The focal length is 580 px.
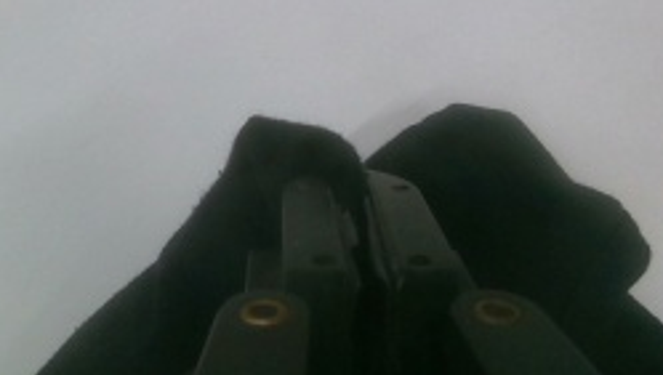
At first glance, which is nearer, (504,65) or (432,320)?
(432,320)

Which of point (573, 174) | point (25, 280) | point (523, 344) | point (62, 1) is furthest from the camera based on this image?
point (573, 174)

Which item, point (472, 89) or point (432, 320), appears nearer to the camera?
point (432, 320)

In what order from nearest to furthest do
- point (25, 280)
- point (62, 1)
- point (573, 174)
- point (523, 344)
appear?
point (523, 344) < point (25, 280) < point (62, 1) < point (573, 174)

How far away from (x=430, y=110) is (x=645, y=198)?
91 mm

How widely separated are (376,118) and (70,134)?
10.7 centimetres

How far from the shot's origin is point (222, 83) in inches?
7.98

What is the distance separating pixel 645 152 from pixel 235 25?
169 millimetres

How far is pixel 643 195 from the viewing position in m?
0.232

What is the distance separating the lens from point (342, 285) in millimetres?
81

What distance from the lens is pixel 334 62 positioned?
216 mm

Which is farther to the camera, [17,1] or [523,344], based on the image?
[17,1]

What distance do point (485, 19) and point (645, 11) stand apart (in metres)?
0.079

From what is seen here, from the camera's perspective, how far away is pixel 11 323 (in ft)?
0.538

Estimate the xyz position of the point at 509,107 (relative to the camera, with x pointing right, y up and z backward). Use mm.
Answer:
(69, 31, -229)

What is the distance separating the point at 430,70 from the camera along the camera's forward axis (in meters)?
0.226

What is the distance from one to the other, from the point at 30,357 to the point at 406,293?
0.134 meters

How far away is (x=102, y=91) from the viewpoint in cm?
19.1

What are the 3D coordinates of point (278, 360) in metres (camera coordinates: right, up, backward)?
(-0.006, -0.019, -0.063)

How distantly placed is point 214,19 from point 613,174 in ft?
0.537

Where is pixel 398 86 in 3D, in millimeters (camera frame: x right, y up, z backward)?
(25, 38, -220)

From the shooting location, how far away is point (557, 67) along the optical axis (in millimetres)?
241

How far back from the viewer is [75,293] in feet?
0.560
